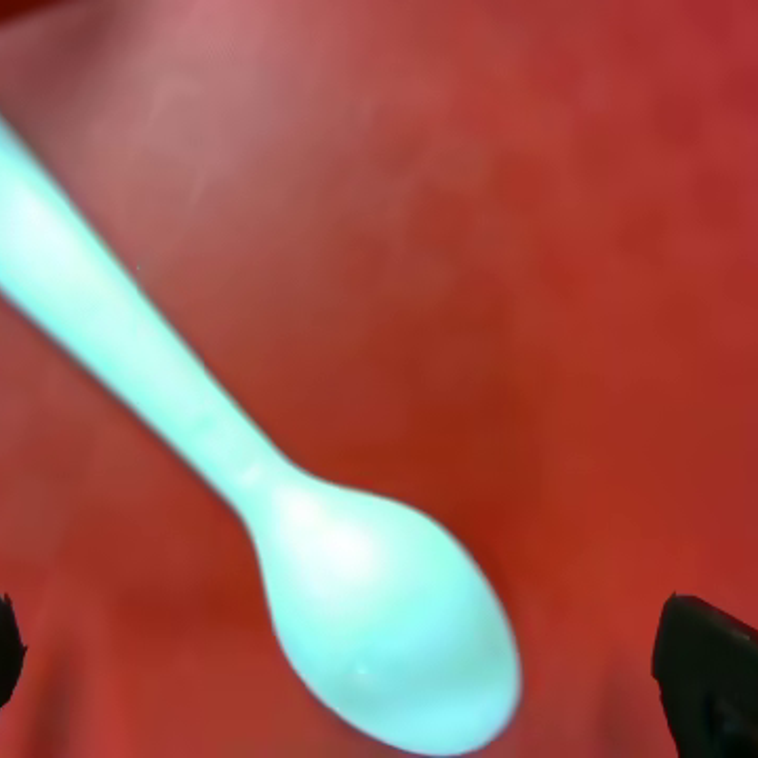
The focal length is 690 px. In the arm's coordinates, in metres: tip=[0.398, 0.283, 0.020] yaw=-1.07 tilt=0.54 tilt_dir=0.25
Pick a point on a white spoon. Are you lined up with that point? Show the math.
White spoon: at (194, 424)
Where the gripper would land: (312, 594)
Error right in the picture ≈ -0.020 m
Error up in the picture ≈ 0.029 m
Picture right, in the arm's axes = (cos(yaw), sin(yaw)) = (cos(-1.07), sin(-1.07)) = (0.480, -0.877)
Picture up, in the arm's axes = (-sin(yaw), cos(yaw)) = (0.877, 0.480)
Move = error right * picture right + error up * picture up = -0.020 * (0.480, -0.877) + 0.029 * (0.877, 0.480) = (0.016, 0.031) m
New position = tip + move = (0.398, 0.283) + (0.016, 0.031) = (0.414, 0.314) m
Length of the move = sqrt(0.016^2 + 0.031^2) = 0.035 m
Lined up (within 0.02 m)? 0.035 >= 0.02, so no
